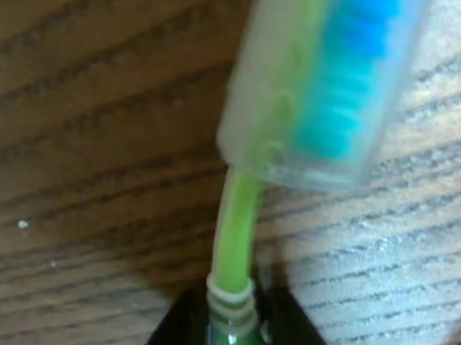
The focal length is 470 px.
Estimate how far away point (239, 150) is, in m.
0.082
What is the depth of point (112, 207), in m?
0.090
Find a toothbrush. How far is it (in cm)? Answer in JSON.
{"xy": [319, 80], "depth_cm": 7.5}
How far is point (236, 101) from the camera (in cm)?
8.1
